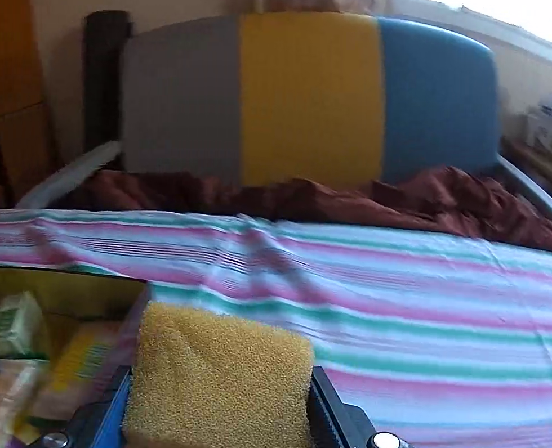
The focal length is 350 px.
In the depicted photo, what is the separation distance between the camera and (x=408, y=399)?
20.8 cm

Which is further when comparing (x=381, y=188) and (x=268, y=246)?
(x=381, y=188)

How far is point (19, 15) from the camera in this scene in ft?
2.974

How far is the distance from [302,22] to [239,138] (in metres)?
0.385

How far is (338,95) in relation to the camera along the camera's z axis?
86.4 cm

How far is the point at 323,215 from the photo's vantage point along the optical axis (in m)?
0.445

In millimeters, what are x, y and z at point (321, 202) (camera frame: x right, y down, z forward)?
(60, -29, 449)

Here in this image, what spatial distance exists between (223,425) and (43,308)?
11.07 inches

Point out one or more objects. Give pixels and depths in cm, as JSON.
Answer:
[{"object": "striped cloth", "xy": [445, 327], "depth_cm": 27.6}, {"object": "dark red cloth", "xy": [333, 204], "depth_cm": 45.0}, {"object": "box", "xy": [51, 280], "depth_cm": 25.4}, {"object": "yellow sponge", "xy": [220, 403], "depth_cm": 8.9}, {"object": "sofa", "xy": [305, 102], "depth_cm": 87.7}]

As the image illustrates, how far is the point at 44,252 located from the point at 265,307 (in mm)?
298

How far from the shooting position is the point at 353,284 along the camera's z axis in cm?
32.4

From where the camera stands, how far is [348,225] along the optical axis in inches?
17.06

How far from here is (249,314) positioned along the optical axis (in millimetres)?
285

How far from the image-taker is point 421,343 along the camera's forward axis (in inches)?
10.16

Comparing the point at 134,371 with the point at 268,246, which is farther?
the point at 268,246

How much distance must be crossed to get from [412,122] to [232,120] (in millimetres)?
483

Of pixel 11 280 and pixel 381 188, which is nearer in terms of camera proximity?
pixel 11 280

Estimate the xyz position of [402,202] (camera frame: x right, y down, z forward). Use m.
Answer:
(0.215, -0.041, 0.562)
